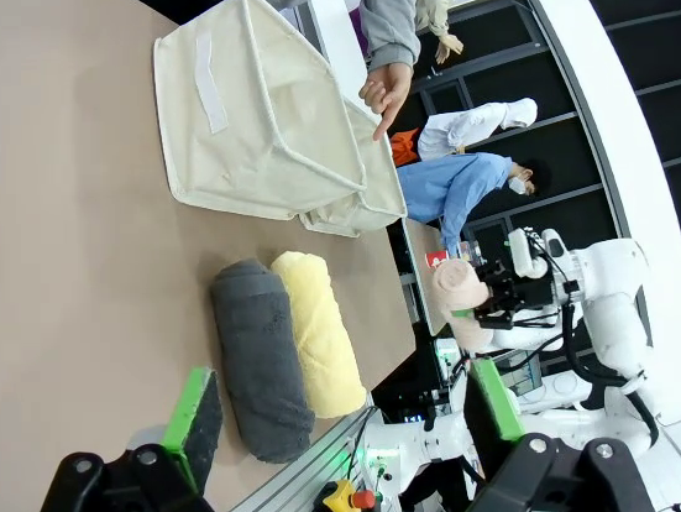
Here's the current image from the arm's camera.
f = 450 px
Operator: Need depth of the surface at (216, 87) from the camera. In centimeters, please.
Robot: roughly 43.5cm
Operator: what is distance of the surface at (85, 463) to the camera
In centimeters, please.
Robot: roughly 8.6cm
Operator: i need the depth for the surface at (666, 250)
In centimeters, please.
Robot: roughly 326.0cm
